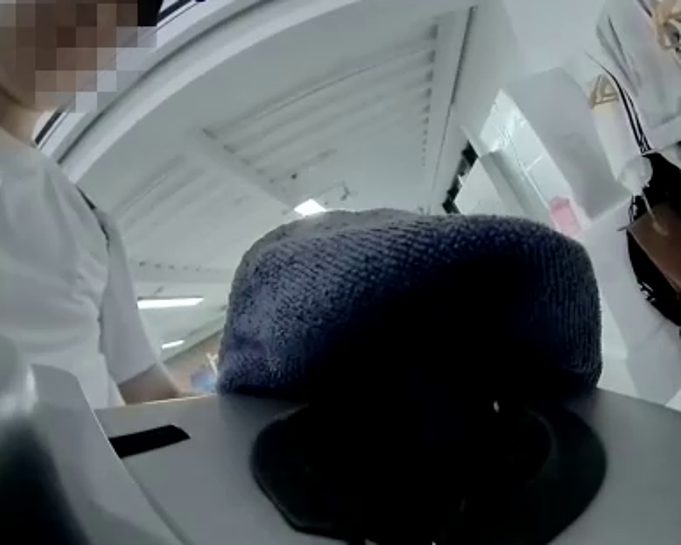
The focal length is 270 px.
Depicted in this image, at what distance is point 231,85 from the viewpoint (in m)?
1.18

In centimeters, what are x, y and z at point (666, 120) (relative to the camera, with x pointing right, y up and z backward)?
(68.4, 31.7, -22.9)

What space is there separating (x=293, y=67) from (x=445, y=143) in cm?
205.5

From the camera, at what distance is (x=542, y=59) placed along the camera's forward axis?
736mm

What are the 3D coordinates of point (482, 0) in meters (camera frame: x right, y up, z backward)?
(0.652, 1.492, -0.855)

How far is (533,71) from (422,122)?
1736mm

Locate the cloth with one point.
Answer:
(411, 302)

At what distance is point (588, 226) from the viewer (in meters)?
0.62

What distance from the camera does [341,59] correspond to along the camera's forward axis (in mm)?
1438

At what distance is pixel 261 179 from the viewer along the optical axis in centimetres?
239.1

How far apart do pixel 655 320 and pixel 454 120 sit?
236.0 centimetres

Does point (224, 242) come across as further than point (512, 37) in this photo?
Yes

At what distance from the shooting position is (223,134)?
1782 millimetres

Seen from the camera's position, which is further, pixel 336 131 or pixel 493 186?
pixel 336 131

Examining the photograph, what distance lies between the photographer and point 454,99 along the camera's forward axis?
186.2cm

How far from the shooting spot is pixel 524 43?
0.78m

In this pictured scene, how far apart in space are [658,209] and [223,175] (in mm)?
2417

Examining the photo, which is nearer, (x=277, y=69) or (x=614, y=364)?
(x=614, y=364)
